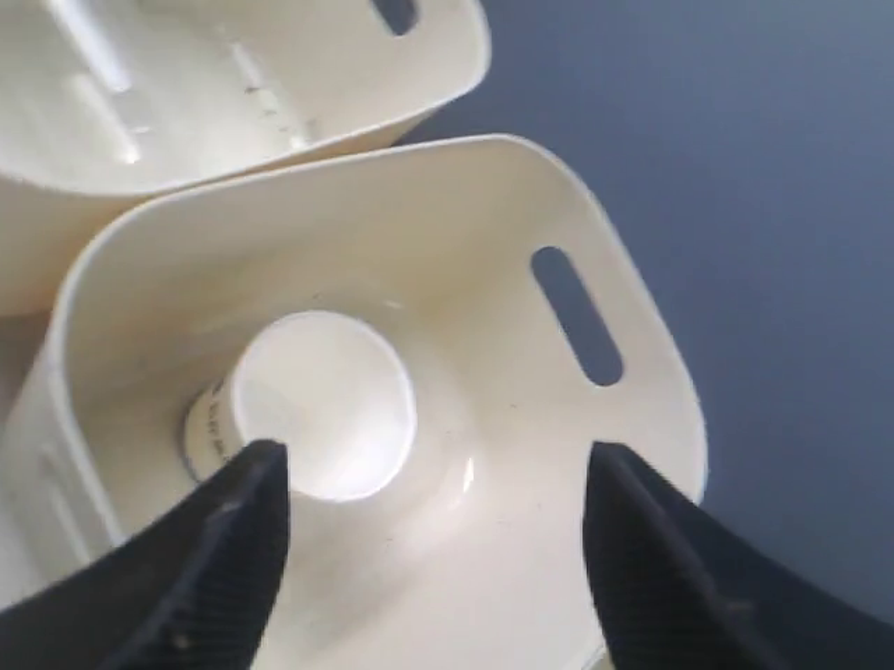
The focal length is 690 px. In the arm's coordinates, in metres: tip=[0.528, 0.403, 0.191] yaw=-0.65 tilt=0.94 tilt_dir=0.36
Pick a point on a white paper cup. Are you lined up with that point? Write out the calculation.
White paper cup: pixel (314, 405)
Spot straight below the gripper: (119, 547)
Offset right in the image ≈ 0.038 m
Offset up in the image ≈ 0.046 m
Image right, in the arm's axes = (cos(yaw), sin(yaw)) = (cos(-0.65), sin(-0.65)) = (0.796, -0.605)
Image up, in the arm's axes = (-sin(yaw), cos(yaw)) = (0.605, 0.796)
Move = offset right * image right + offset up * image up = 0.038 * (0.796, -0.605) + 0.046 * (0.605, 0.796) = (0.058, 0.014) m
New position = tip + move = (0.528, 0.403) + (0.058, 0.014) = (0.586, 0.417) m
Length of the move = sqrt(0.058^2 + 0.014^2) = 0.060 m
Lined up (within 0.02 m)? 0.060 >= 0.02, so no
